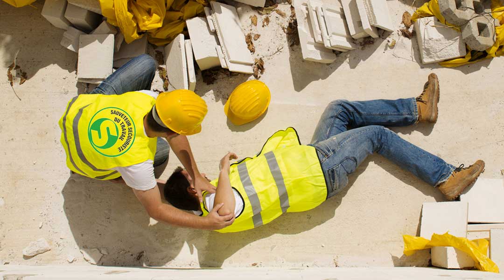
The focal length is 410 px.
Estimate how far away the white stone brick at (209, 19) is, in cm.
375.8
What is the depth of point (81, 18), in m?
3.677
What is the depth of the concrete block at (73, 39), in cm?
375.2
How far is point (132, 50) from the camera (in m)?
3.875
